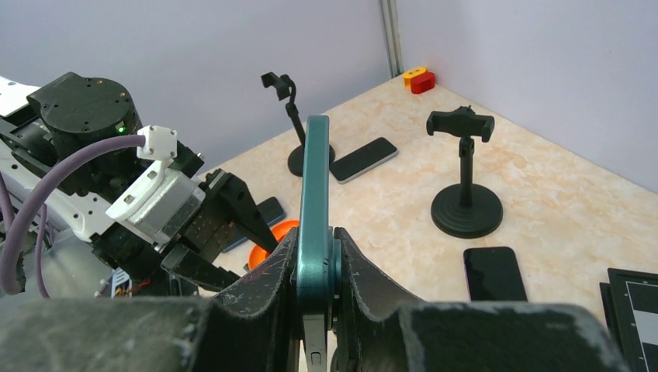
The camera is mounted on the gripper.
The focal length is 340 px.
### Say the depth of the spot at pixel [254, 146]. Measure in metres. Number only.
0.957

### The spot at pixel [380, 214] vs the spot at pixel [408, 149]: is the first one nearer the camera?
Yes

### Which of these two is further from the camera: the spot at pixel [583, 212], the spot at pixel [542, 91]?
spot at pixel [542, 91]

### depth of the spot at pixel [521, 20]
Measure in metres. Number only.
0.567

